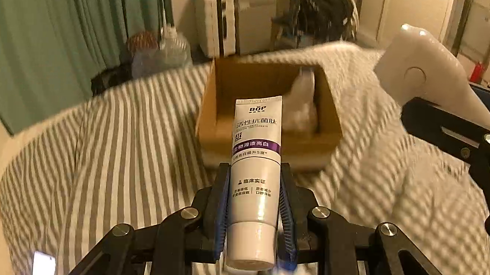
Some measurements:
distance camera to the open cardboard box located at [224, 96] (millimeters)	453
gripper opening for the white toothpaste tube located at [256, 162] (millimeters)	22
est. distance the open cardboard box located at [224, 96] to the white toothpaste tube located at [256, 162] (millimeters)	359
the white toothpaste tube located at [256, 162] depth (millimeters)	103
